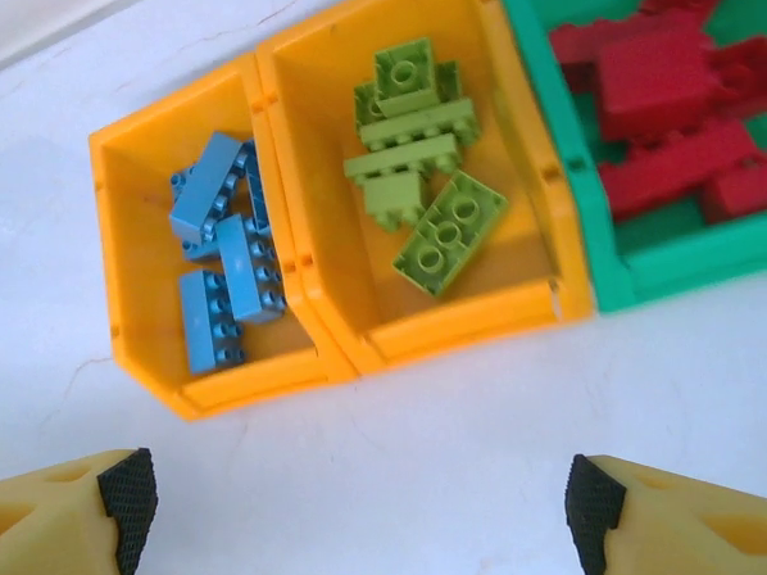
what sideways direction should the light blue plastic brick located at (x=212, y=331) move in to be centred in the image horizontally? right
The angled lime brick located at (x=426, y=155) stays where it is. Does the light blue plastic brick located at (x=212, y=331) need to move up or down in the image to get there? up
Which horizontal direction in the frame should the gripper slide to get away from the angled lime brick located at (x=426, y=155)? left
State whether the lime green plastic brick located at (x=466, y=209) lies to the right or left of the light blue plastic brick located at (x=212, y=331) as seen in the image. right
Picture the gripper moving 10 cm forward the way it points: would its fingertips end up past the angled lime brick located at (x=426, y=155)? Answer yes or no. No
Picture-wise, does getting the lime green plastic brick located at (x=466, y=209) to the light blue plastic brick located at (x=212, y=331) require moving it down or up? down
